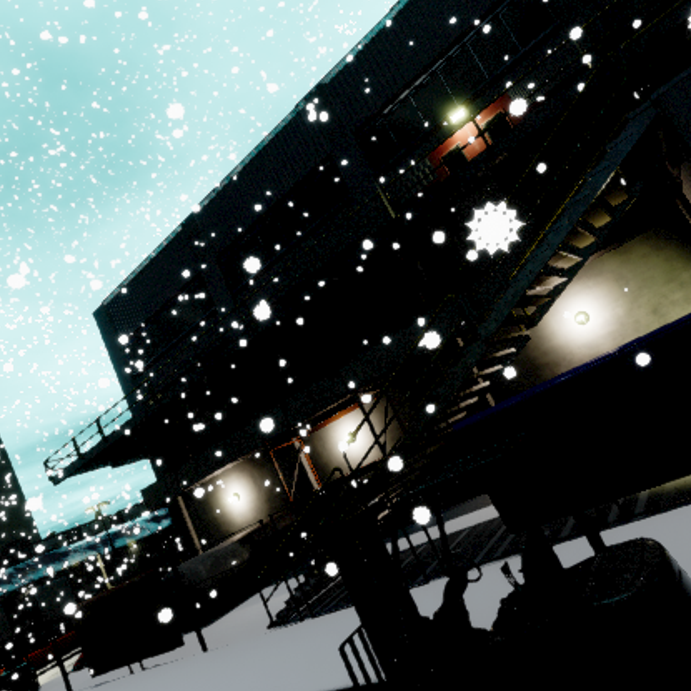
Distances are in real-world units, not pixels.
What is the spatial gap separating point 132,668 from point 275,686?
1049 centimetres

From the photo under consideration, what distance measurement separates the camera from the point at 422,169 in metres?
17.5

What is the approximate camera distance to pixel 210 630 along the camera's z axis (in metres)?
15.4

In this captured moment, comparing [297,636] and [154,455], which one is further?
[154,455]

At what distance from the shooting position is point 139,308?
26169 mm

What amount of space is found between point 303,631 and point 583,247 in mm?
9041

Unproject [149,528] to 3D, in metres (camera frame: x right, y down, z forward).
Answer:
(-25.74, 24.03, 70.95)

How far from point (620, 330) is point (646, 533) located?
9.48 metres

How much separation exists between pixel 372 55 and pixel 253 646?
1780cm

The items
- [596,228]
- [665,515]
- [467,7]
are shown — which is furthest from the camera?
[467,7]

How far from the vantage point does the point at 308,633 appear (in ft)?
31.0

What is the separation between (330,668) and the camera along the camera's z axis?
7218 millimetres

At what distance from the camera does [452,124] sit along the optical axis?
55.3 ft

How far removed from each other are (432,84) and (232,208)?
9483 mm

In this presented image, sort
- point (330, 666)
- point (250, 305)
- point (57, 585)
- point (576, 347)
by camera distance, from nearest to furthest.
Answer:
point (330, 666) < point (576, 347) < point (250, 305) < point (57, 585)

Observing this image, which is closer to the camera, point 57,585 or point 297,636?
point 297,636

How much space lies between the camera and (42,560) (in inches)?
2256

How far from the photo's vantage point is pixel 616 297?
14.6 m

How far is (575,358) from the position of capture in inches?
603

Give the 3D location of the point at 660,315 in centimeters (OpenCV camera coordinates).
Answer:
(848, -82, 1406)

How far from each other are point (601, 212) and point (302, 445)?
48.3ft

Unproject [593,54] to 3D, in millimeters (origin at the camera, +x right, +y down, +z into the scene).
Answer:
(6764, -7936, 14284)

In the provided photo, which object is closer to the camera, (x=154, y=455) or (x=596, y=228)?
(x=596, y=228)
